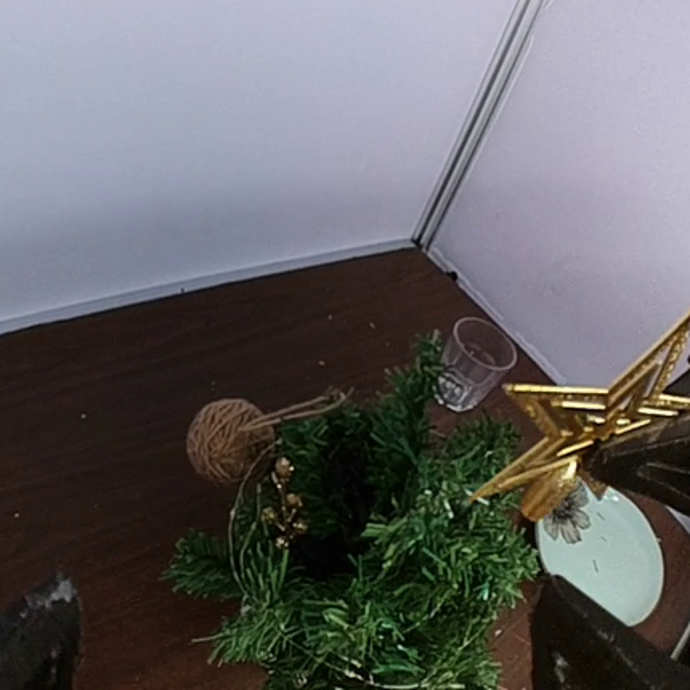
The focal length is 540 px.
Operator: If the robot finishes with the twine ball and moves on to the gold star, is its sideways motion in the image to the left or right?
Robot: Right.
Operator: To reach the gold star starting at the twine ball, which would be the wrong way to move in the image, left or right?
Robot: Left.
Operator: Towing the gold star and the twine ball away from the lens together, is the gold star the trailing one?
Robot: Yes.
